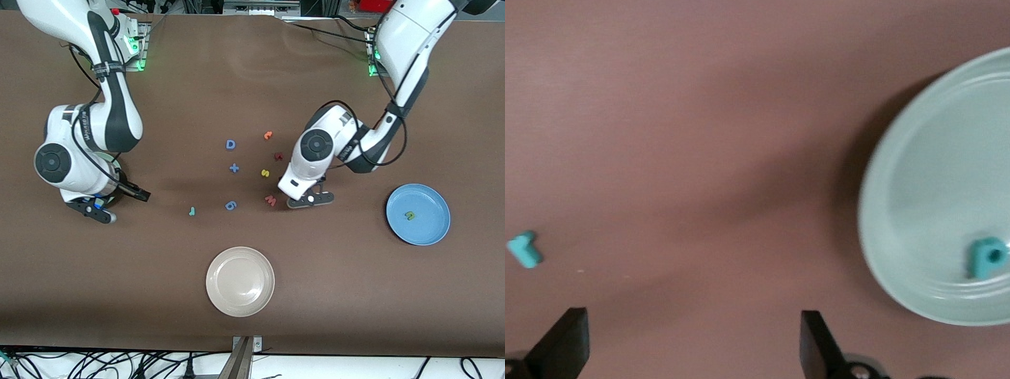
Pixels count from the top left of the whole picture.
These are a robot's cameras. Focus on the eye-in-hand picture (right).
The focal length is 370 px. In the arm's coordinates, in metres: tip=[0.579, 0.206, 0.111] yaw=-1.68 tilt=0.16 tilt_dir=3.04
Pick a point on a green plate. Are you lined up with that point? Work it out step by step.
Green plate: pixel (913, 239)
Spot straight below the gripper: (705, 222)
Offset right in the picture ≈ 0.153 m
Offset up in the picture ≈ -0.014 m
Picture right, in the arm's axes = (cos(yaw), sin(yaw)) = (cos(-1.68), sin(-1.68)) = (-0.109, -0.994)
Picture up, in the arm's axes = (-sin(yaw), cos(yaw)) = (0.994, -0.109)
Move = offset right · picture right + offset up · picture up = 0.153 · (-0.109, -0.994) + (-0.014) · (0.994, -0.109) = (-0.031, -0.151) m
Goal = tip + move = (0.579, 0.206) + (-0.031, -0.151) = (0.548, 0.055) m
Distance to move = √((-0.031)² + (-0.151)²) = 0.154 m
Lined up (within 0.02 m)? 0.154 ≥ 0.02, so no
